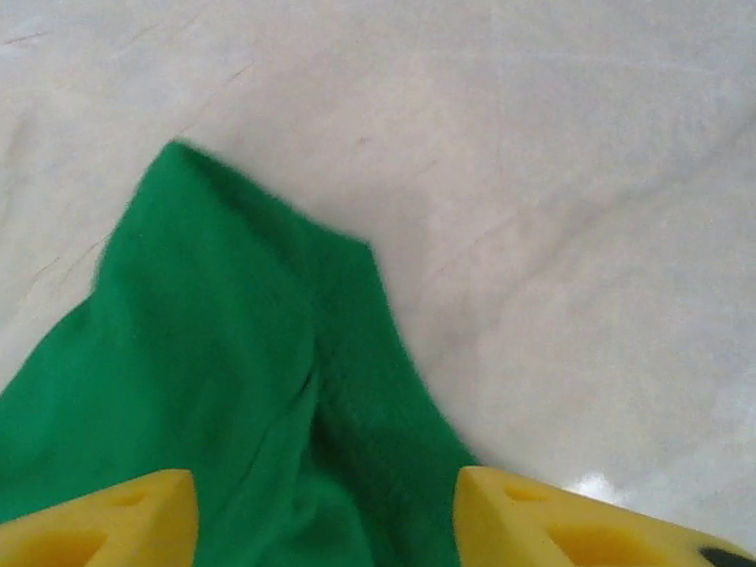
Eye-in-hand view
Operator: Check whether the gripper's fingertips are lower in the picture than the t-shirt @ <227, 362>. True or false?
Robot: True.
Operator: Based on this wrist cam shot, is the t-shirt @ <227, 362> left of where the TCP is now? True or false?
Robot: true
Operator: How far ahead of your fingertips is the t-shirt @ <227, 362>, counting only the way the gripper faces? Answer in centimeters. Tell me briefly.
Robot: Roughly 4.9 cm.
